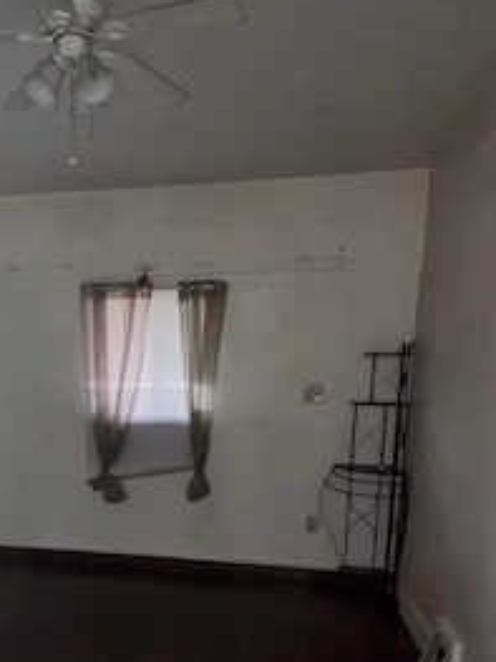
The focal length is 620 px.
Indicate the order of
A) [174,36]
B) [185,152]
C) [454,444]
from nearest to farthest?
[174,36]
[454,444]
[185,152]

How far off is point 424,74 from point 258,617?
2.73 m

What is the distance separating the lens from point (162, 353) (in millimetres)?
4268

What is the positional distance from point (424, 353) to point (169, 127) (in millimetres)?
1879

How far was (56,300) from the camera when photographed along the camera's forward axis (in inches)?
169

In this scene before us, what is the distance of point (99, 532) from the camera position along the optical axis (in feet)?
13.6

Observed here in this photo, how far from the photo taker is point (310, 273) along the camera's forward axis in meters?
4.33

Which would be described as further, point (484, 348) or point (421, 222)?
point (421, 222)

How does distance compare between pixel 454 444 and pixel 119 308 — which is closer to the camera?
pixel 454 444

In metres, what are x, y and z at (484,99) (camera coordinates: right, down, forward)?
(0.94, -0.90, 3.30)

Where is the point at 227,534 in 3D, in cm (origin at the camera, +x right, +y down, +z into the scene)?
(-14, 143, 416)

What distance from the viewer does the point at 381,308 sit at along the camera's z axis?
4315 mm

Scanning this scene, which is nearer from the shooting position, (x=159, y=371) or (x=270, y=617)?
(x=270, y=617)

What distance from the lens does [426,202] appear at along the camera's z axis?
172 inches

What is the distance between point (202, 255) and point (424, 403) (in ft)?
5.49

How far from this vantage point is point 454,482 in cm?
296

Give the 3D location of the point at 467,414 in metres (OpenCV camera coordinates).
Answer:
(0.90, 0.40, 2.91)

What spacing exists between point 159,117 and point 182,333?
142 centimetres

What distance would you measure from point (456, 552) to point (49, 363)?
9.29ft

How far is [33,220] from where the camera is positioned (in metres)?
4.36

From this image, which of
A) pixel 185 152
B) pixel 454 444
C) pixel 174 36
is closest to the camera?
pixel 174 36

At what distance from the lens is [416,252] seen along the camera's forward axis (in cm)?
435

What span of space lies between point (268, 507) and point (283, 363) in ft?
3.16
